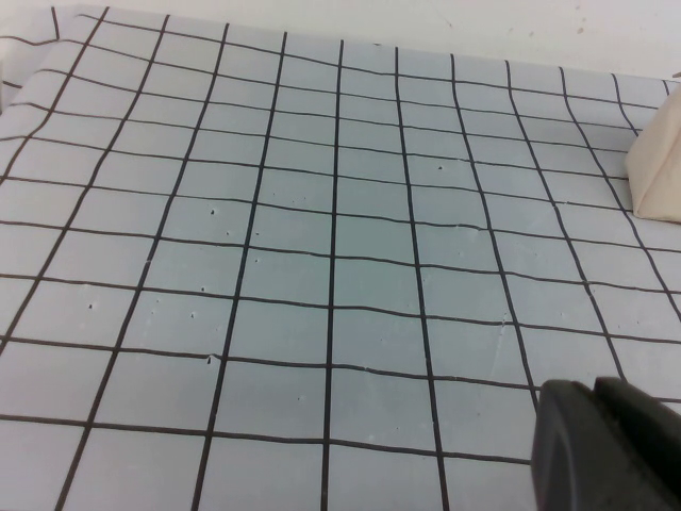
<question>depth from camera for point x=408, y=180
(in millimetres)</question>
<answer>412 mm</answer>
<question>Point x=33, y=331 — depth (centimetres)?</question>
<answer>29.2 cm</answer>
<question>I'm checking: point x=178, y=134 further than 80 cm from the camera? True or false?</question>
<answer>False</answer>
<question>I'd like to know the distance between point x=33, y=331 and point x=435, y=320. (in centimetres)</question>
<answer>19.0 cm</answer>
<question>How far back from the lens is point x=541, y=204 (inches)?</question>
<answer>16.2 in</answer>
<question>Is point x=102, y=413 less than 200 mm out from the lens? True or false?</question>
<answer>False</answer>
